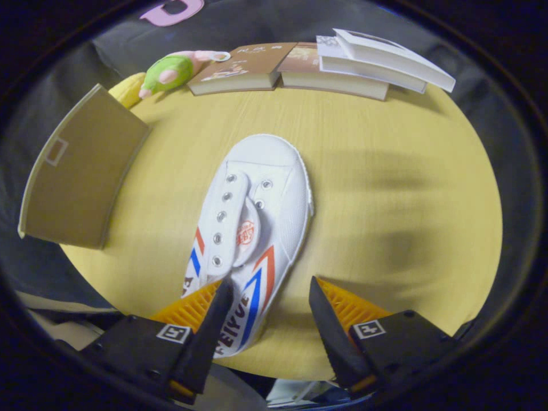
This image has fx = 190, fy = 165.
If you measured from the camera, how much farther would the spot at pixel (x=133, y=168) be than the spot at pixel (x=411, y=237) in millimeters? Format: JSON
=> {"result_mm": 107}
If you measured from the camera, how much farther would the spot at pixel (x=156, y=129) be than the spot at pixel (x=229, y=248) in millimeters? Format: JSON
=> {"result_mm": 147}
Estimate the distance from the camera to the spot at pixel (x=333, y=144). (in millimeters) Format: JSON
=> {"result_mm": 196}
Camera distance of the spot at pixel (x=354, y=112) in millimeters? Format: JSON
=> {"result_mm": 206}
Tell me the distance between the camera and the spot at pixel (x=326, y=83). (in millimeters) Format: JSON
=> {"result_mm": 215}
